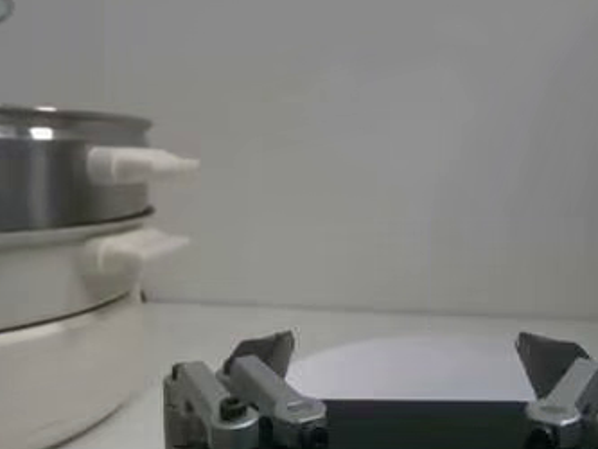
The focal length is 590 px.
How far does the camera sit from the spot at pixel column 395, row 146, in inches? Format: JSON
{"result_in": 28.4}
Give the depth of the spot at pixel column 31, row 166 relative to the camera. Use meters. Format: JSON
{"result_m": 0.373}
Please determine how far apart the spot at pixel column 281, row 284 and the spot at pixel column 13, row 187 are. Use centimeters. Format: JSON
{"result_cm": 43.7}
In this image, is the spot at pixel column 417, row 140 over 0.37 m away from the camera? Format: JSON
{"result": true}
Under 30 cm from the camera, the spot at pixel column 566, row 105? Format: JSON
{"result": false}
